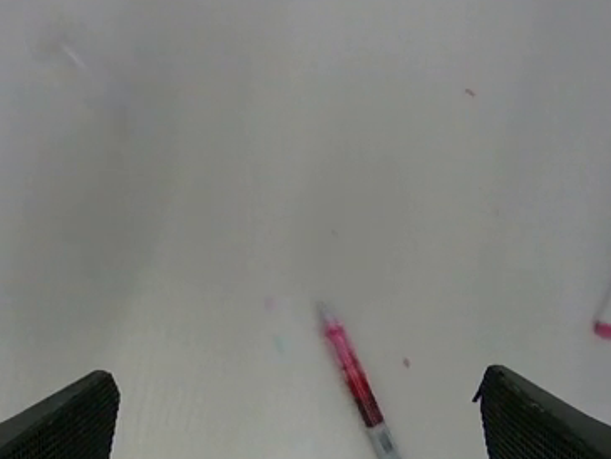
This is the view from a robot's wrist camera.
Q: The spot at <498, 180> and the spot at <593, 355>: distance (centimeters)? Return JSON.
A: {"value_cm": 12.6}
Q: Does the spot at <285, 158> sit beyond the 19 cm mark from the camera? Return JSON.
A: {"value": true}
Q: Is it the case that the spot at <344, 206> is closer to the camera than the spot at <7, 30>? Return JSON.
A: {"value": false}
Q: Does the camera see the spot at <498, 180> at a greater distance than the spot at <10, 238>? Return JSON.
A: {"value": true}
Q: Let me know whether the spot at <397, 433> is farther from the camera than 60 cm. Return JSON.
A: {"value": false}
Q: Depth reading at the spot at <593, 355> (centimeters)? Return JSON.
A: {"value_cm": 37.9}
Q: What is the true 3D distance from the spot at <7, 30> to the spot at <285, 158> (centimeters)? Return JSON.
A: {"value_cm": 11.6}
